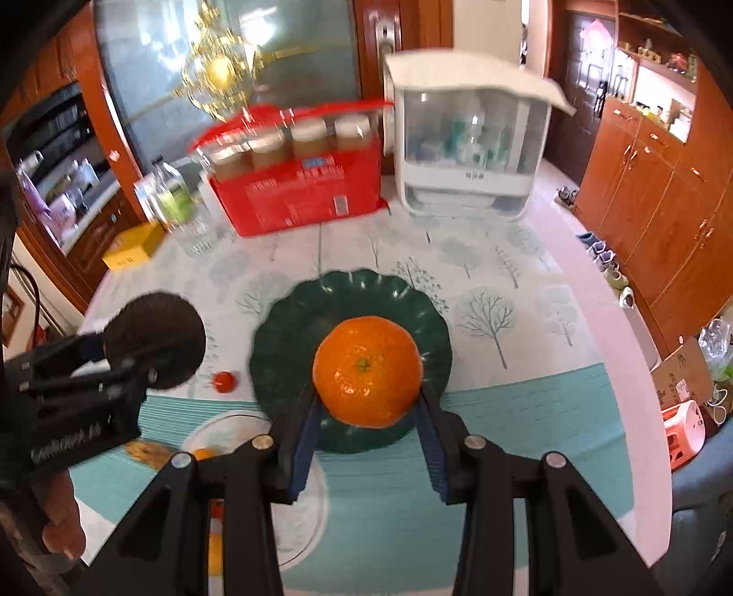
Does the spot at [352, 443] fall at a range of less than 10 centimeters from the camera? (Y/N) N
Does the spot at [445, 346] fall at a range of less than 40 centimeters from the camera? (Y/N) Y
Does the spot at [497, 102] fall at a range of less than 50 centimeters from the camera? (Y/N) Y
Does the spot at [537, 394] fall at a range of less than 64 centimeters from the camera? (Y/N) Y
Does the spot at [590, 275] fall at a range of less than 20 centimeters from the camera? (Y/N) N
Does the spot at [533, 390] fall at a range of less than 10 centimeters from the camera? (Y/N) N
